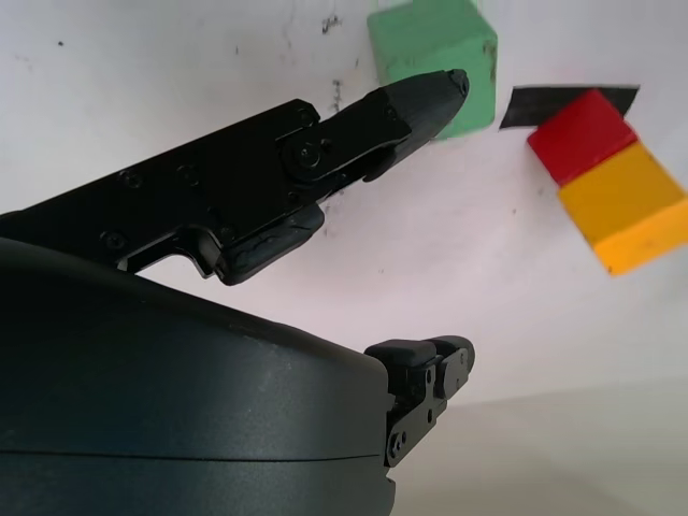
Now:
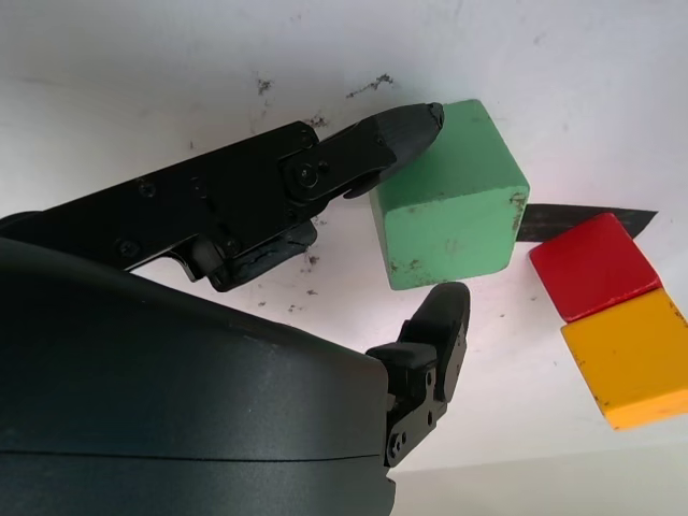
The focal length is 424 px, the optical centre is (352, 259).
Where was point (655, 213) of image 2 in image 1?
[637, 89]
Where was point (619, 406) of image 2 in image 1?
[606, 238]
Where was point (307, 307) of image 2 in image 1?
[340, 210]
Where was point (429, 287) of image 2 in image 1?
[443, 183]
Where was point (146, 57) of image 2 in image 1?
out of view
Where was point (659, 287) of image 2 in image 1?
[636, 140]
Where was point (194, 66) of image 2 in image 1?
out of view
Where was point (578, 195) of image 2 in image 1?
[562, 75]
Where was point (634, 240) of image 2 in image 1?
[624, 116]
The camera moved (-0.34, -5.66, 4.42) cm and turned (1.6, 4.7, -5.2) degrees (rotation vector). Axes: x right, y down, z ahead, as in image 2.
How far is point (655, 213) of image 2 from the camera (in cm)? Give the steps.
Match in image 1: (637, 89)
Lens distortion: small
Without the rotation = (637, 89) rotated by (-1.6, -4.7, 5.2) degrees = (599, 134)
Shift in y = 134 − 213 = -79 px
Pixels from centre = 134 − 259 = -125 px
Depth = (focal length × move down − pixels from centre × move ahead) / shift = (424 × (-5.66) − (-125) × 4.42) / (-79) = (-2399.84 − (-552.5)) / (-79) = -1847.34 / (-79) = 23.4 cm
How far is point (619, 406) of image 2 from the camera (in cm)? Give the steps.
Match in image 1: (606, 238)
Lens distortion: small
Without the rotation = (606, 238) rotated by (-1.6, -4.7, 5.2) degrees = (561, 271)
Shift in y = 271 − 406 = -135 px
Pixels from centre = 271 − 259 = 12 px
Depth = (focal length × move down − pixels from centre × move ahead) / shift = (424 × (-5.66) − 12 × 4.42) / (-135) = (-2399.84 − 53.04) / (-135) = -2452.88 / (-135) = 18.2 cm
